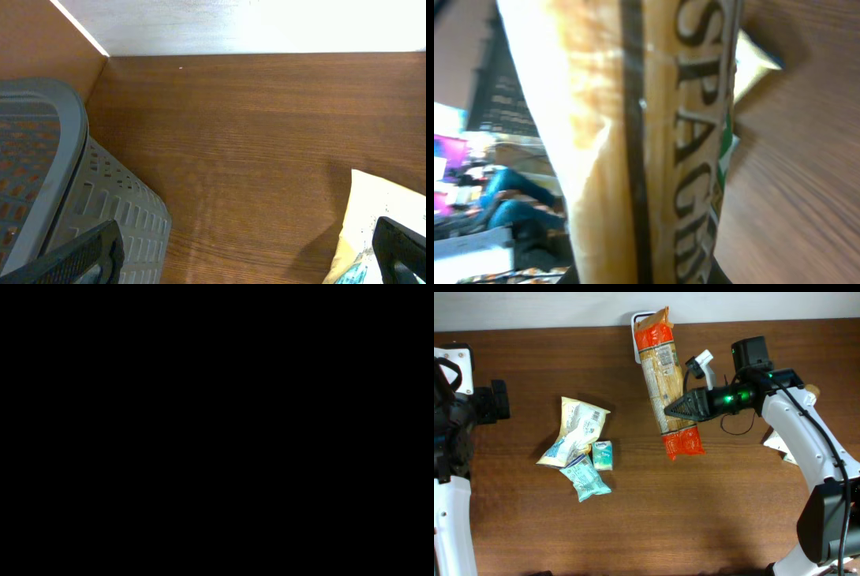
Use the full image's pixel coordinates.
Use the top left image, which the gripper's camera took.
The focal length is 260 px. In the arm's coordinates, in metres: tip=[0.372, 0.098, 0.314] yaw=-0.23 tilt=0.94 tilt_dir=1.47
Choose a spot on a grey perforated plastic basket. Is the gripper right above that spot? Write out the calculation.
Grey perforated plastic basket: at (43, 159)
Spot straight below the gripper: (285, 263)
Error right in the image ≈ -0.317 m
Error up in the image ≈ 0.122 m
Image right, in the arm's axes = (cos(yaw), sin(yaw)) = (cos(-0.23), sin(-0.23)) = (0.974, -0.228)
Image up, in the arm's axes = (-sin(yaw), cos(yaw)) = (0.228, 0.974)
Move = error right · image right + error up · image up = -0.317 · (0.974, -0.228) + 0.122 · (0.228, 0.974) = (-0.281, 0.191) m
New position = tip + move = (0.372, 0.098) + (-0.281, 0.191) = (0.091, 0.289) m
Distance to move = √((-0.281)² + 0.191²) = 0.340 m
Lined up (within 0.02 m)? 0.340 ≥ 0.02, so no
